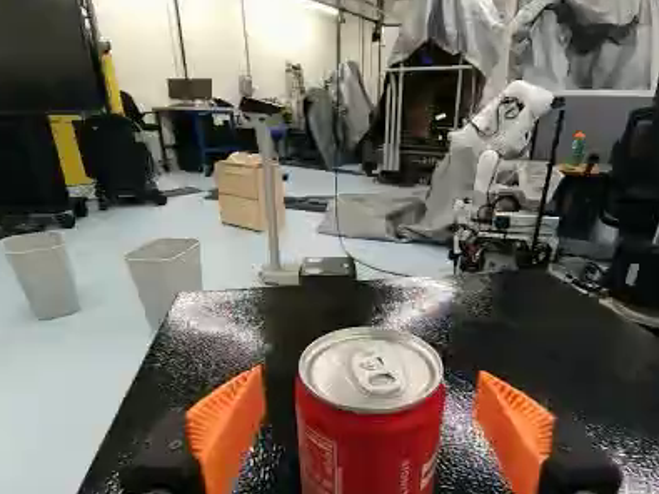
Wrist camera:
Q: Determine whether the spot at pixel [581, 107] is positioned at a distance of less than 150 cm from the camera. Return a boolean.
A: false
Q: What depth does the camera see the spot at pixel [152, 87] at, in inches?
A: approximately 262.8 in
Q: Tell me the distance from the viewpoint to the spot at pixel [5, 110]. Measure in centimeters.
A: approximately 324.0 cm
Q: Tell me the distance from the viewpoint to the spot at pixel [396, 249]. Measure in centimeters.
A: approximately 315.9 cm
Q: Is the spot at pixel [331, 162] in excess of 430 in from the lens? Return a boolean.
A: false
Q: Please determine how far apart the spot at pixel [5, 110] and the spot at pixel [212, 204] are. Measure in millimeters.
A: approximately 1907 mm
